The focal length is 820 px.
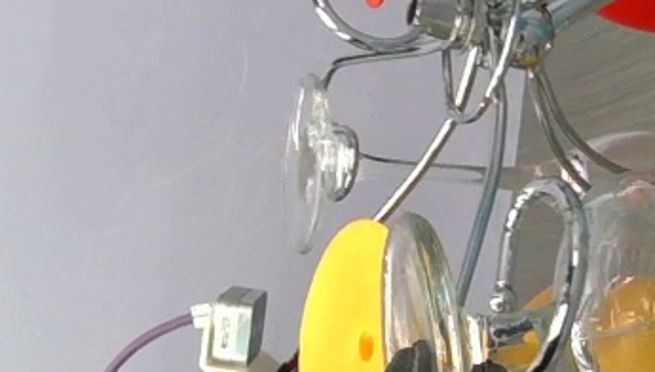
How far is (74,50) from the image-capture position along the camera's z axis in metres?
0.881

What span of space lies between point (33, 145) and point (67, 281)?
13.6 cm

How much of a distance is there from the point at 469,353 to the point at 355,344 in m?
0.110

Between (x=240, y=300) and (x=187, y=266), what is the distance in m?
0.384

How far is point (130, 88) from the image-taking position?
89.0 centimetres

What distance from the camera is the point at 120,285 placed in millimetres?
864

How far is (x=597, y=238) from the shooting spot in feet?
0.501

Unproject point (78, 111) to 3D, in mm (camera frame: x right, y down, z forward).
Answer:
(-239, -70, 875)

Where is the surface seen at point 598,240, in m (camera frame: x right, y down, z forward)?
(0.052, 0.010, 0.152)

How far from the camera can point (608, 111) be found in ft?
2.441

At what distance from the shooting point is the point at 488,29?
0.241 m

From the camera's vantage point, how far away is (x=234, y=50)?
3.021 feet

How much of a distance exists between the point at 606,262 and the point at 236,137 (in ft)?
2.553

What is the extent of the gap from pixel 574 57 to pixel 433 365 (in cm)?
75.1

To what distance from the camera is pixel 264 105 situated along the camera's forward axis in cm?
92.3

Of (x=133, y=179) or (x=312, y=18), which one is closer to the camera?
(x=133, y=179)

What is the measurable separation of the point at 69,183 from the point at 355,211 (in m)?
0.292

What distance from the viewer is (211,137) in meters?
0.905

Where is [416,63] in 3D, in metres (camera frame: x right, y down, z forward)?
(0.107, -0.141, 0.973)
